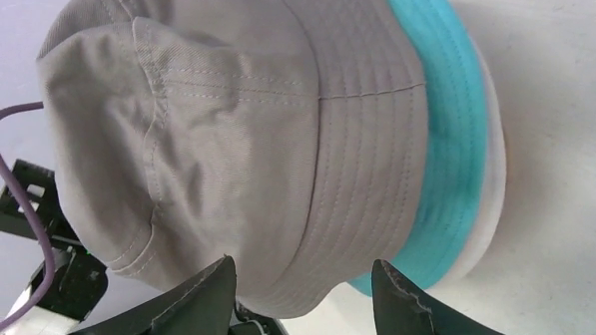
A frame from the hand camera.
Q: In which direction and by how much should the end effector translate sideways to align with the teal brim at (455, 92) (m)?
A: right by 0.075 metres
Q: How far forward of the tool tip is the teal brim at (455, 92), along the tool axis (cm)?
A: about 9.6 centimetres
